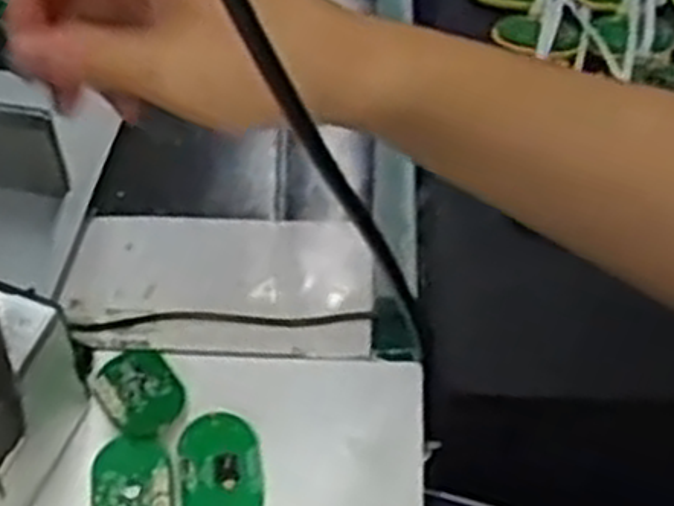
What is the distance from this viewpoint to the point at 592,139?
18.09 inches

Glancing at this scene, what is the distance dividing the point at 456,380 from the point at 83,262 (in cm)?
20.8

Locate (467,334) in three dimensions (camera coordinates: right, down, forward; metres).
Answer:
(0.068, 0.043, 0.615)

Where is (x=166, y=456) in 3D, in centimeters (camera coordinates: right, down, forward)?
(-6.9, 8.3, 46.7)

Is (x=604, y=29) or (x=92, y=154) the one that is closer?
(x=92, y=154)

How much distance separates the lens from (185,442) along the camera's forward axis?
1.557 ft

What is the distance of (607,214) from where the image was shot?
0.476 metres

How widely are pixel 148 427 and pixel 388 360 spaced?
10.9 cm

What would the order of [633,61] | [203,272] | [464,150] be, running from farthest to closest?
[633,61]
[203,272]
[464,150]

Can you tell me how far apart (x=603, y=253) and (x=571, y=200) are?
0.030 m

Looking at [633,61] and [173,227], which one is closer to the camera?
[173,227]

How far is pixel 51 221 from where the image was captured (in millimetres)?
542

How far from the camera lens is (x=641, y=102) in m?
0.468

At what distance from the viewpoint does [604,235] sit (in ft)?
1.578

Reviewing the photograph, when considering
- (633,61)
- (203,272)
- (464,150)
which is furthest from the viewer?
(633,61)

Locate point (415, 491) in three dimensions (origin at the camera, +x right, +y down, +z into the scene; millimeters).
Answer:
(32, 97, 474)

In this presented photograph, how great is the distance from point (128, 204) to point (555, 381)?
24.0 cm

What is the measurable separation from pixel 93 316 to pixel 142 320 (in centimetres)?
2.4

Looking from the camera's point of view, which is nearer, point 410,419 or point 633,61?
point 410,419

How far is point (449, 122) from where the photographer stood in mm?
454

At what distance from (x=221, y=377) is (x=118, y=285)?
7.2 cm

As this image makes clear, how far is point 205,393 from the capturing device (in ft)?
1.607

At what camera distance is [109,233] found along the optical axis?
21.59 inches
